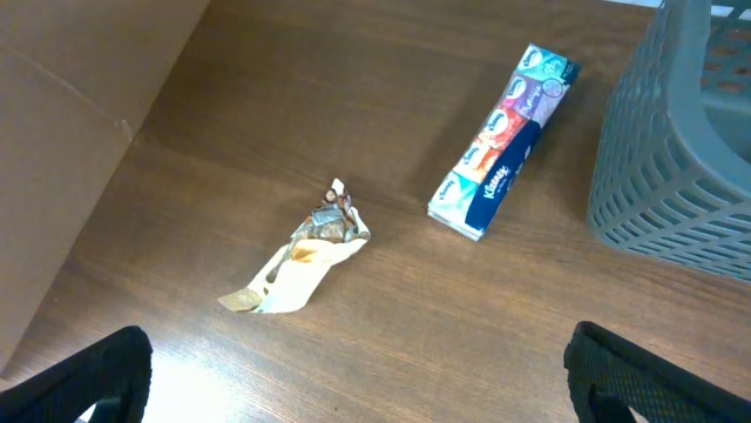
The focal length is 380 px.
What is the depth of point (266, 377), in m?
0.474
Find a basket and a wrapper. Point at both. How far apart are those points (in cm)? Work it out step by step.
Basket: pixel (669, 213), depth ≈ 29.4 cm
Wrapper: pixel (332, 234), depth ≈ 45.0 cm
Gap in the image plane ≈ 28.1 cm
Depth gap = 45.0 - 29.4 = 15.6 cm
Straight-line distance = √(gap in the image plane² + depth gap²) = √(28.1² + 15.6²) = 32.1 cm
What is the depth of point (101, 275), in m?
0.548
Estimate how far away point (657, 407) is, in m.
0.067
